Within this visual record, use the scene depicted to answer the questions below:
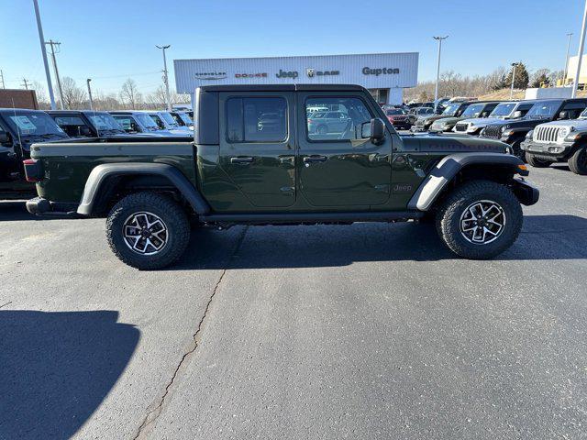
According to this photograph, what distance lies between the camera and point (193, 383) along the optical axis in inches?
97.2

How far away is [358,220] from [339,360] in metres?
1.98

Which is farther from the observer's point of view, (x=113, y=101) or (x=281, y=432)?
(x=113, y=101)

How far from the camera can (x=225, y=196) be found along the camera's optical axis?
4234mm

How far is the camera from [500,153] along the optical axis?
4.28m

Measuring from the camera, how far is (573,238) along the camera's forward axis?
489cm

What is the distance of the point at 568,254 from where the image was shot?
4406 mm

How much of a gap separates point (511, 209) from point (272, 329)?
9.82ft

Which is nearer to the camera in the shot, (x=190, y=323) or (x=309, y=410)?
(x=309, y=410)

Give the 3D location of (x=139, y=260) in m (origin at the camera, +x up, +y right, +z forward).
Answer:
(-0.46, -1.73, 4.25)

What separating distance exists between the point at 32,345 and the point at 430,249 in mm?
4180

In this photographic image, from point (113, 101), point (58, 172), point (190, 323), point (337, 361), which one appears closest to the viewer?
point (337, 361)

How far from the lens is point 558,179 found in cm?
886

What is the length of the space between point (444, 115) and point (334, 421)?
21.0 m

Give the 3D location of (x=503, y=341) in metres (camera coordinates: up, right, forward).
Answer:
(-0.91, 1.57, 2.83)

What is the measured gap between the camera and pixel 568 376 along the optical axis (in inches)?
96.1

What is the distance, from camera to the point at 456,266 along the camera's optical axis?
421cm

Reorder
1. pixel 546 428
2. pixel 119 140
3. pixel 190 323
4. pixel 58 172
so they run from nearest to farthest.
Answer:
1. pixel 546 428
2. pixel 190 323
3. pixel 58 172
4. pixel 119 140

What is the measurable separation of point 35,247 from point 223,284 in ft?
10.4

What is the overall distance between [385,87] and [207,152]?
46206mm

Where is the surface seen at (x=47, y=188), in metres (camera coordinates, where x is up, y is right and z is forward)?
(0.36, -2.77, 4.24)

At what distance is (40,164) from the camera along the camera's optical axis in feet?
13.6

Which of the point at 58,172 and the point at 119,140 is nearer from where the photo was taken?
the point at 58,172
